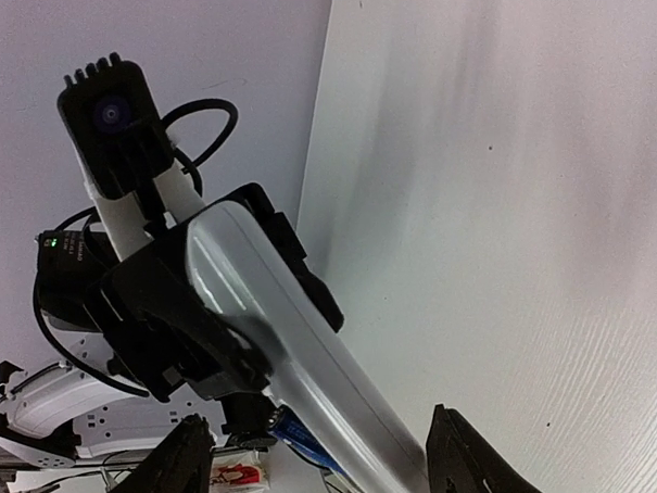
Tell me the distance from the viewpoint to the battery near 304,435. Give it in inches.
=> I'd say 4in.
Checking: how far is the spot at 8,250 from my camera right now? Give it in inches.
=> It's about 17in away.
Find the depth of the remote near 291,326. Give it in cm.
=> Roughly 9cm from the viewpoint.
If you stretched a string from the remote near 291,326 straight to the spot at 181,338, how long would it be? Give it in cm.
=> I'd say 7cm.
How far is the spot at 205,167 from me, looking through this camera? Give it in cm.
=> That's 54cm.
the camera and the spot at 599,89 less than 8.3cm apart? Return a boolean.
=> false
